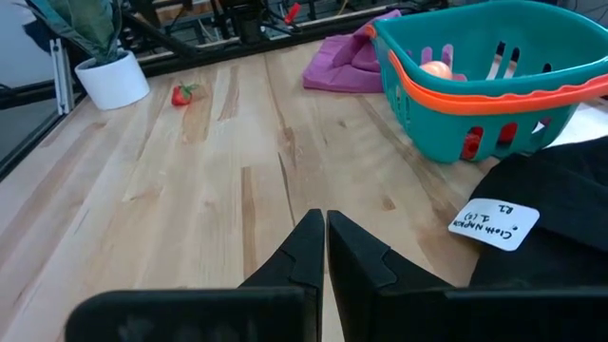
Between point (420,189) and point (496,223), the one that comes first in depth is point (496,223).
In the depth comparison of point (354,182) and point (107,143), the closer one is point (354,182).
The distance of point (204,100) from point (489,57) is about 42.0cm.
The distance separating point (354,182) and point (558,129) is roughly 17.7cm.
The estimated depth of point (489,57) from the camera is 38.4cm.
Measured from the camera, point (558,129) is 26.0cm away.
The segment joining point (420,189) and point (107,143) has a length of 42.3cm.
